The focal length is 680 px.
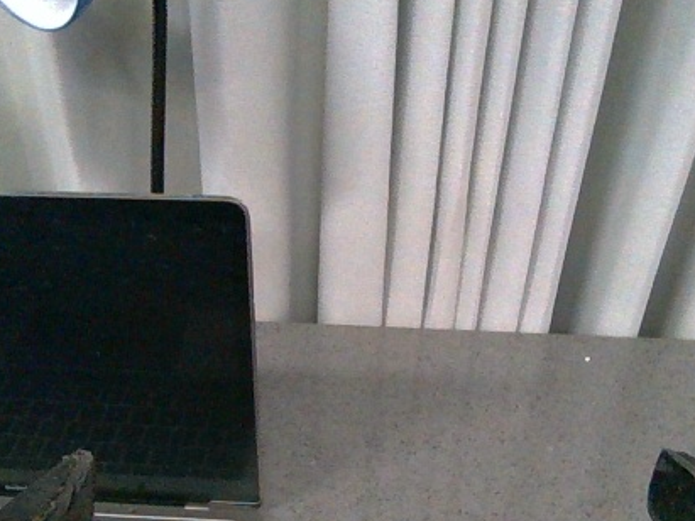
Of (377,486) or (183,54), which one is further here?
(183,54)

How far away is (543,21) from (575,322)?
11.24 inches

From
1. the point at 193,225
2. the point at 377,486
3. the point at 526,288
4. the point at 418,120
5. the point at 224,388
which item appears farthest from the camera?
the point at 526,288

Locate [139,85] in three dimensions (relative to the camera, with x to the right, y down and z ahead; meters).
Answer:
(-0.168, -0.141, 0.547)

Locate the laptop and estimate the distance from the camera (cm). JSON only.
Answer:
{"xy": [22, 383], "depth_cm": 36.3}

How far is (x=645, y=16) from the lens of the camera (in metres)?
0.526

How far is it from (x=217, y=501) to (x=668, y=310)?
461 millimetres

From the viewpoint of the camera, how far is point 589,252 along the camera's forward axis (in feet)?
2.041

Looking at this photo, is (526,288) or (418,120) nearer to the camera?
(418,120)

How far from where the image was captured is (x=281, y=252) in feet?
2.008

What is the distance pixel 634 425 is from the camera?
0.514 metres

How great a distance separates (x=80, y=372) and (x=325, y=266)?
29.1 centimetres

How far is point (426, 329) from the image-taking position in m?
0.631

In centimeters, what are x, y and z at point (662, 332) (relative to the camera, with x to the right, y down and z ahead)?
(29.9, 6.9, 65.2)

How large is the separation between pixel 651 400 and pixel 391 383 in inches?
8.21

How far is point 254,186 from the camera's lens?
1.867 feet

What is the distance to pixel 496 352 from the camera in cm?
59.6

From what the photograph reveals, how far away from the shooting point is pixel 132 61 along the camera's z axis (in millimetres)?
538
